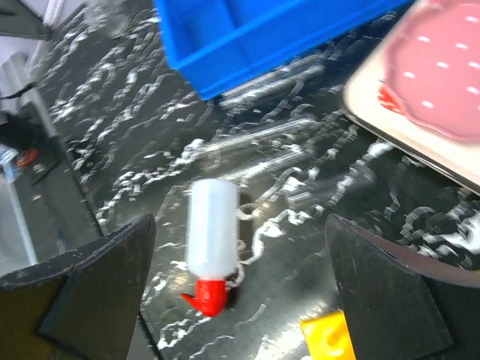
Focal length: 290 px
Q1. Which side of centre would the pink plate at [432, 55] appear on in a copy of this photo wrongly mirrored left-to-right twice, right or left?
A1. right

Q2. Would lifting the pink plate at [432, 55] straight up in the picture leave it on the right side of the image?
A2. yes

